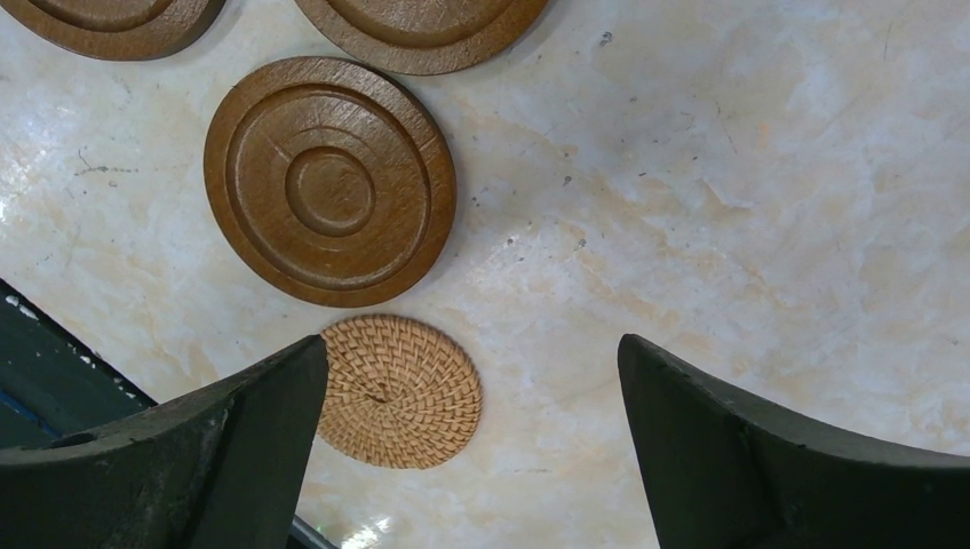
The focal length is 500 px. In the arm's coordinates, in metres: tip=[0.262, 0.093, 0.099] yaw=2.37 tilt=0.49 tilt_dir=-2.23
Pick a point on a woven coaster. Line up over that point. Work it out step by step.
Woven coaster: at (402, 403)
Where the gripper would land: (486, 251)
Offset right in the picture ~ -0.044 m
Offset up in the picture ~ -0.086 m
Picture right, in the arm's axes = (cos(yaw), sin(yaw)) = (cos(2.37), sin(2.37)) = (-0.717, 0.697)
Picture up, in the arm's axes = (-sin(yaw), cos(yaw)) = (-0.697, -0.717)
Move = offset right * picture right + offset up * picture up = -0.044 * (-0.717, 0.697) + (-0.086) * (-0.697, -0.717) = (0.091, 0.031) m
Target = tip + move = (0.262, 0.093) + (0.091, 0.031) = (0.353, 0.124) m
Distance to move = sqrt(0.091**2 + 0.031**2) = 0.096 m
Lined up before moving (within 0.02 m)? 0.096 >= 0.02, so no
